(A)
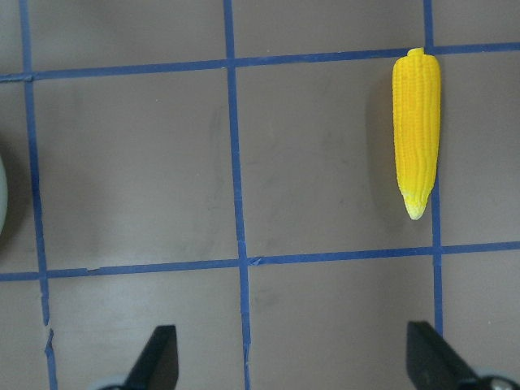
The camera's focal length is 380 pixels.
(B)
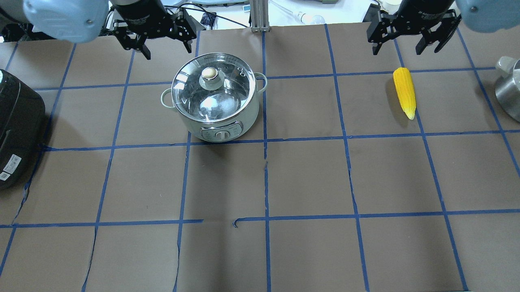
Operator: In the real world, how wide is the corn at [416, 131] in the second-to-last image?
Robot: roughly 4.8 cm
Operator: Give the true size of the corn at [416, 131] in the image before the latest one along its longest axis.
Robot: roughly 18.9 cm
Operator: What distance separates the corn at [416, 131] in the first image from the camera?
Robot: roughly 40.7 cm
